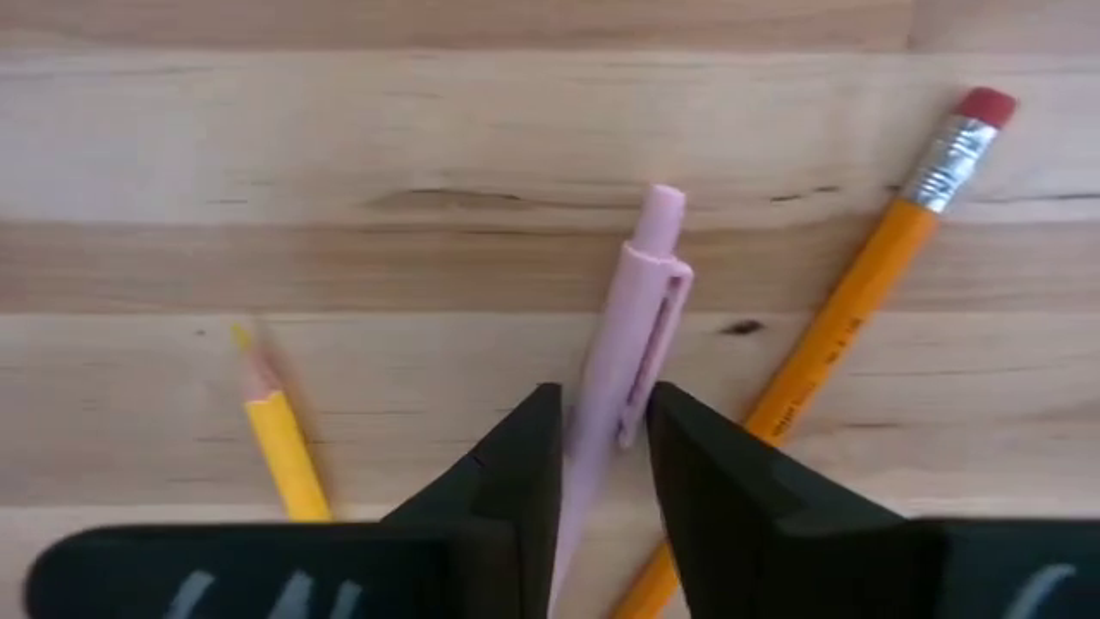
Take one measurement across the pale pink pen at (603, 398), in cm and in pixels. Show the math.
True span: about 1.3 cm
Opposite edges: (580, 391), (644, 411)
Span in the image = sqrt((644 - 580)^2 + (411 - 391)^2) = 67 px
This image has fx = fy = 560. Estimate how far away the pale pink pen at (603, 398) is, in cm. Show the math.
Depth = focal length * true span / span in the image = 560 * 1.3 / 67 = 10.9 cm
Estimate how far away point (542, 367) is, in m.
0.109
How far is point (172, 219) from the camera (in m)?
0.095
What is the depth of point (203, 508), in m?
0.118
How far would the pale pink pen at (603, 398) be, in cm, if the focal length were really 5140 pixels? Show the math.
Depth = focal length * true span / span in the image = 5140 * 1.3 / 67 = 99.7 cm
